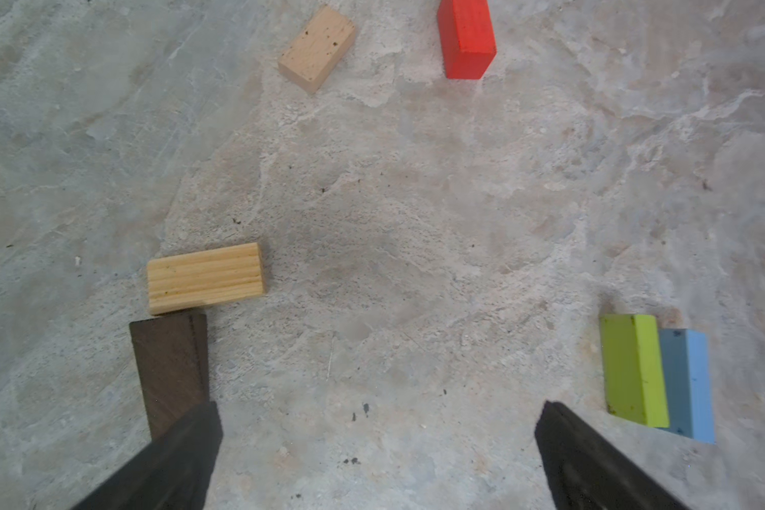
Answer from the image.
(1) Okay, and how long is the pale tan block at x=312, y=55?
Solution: 6.2 cm
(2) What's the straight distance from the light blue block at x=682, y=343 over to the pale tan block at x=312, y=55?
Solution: 30.4 cm
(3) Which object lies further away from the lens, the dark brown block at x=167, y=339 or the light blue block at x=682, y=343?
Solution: the light blue block
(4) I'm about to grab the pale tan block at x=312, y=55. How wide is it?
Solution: 3.3 cm
